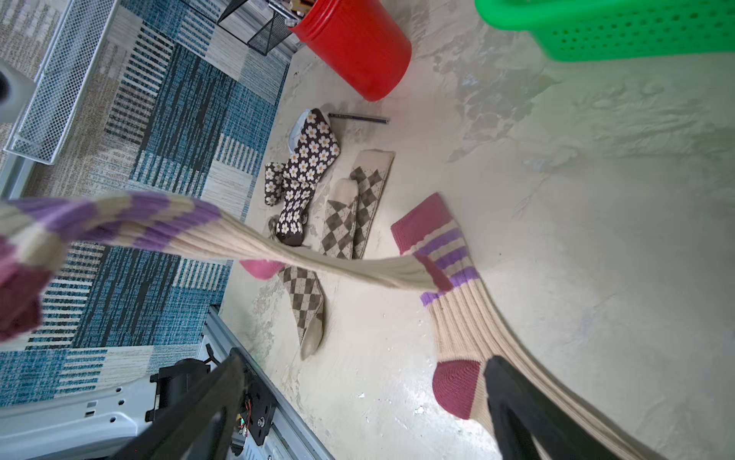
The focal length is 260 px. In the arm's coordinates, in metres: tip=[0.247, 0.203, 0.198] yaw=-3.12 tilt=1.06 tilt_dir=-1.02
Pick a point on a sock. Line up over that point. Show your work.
Sock: at (371, 166)
Spot straight below the gripper: (510, 357)
Offset right in the picture ≈ -0.145 m
Offset up in the picture ≈ 0.242 m
Picture right, in the arm's axes = (cos(yaw), sin(yaw)) = (cos(-3.12), sin(-3.12)) = (-1.000, -0.022)
Picture up, in the arm's axes = (-sin(yaw), cos(yaw)) = (0.022, -1.000)
Move = offset right × picture right + offset up × picture up = -0.145 × (-1.000, -0.022) + 0.242 × (0.022, -1.000) = (0.150, -0.239) m
Target = tip + move = (0.247, 0.203) + (0.150, -0.239) = (0.397, -0.036) m
Length of the move = √(0.150² + (-0.239)²) = 0.282 m
Lined up already (within 0.02 m)? 0.282 ≥ 0.02, so no
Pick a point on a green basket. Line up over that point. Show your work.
Green basket: at (644, 18)
Spot straight below the gripper: (510, 357)
Offset right in the picture ≈ 0.134 m
Offset up in the picture ≈ 0.193 m
Picture right, in the arm's axes = (cos(yaw), sin(yaw)) = (cos(-3.12), sin(-3.12)) = (-1.000, -0.022)
Picture up, in the arm's axes = (-sin(yaw), cos(yaw)) = (0.022, -1.000)
Move = offset right × picture right + offset up × picture up = 0.134 × (-1.000, -0.022) + 0.193 × (0.022, -1.000) = (-0.130, -0.196) m
Target = tip + move = (0.247, 0.203) + (-0.130, -0.196) = (0.117, 0.007) m
Length of the move = √((-0.130)² + (-0.196)²) = 0.235 m
Lined up already (within 0.02 m)? 0.235 ≥ 0.02, so no
